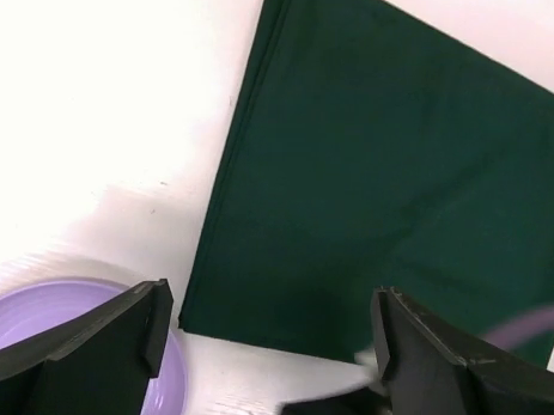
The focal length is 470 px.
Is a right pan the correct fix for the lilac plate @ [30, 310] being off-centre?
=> No
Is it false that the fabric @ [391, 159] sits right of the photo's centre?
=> No
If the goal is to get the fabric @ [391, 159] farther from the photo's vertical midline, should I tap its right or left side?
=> Left
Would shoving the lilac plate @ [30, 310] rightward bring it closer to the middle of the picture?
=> Yes
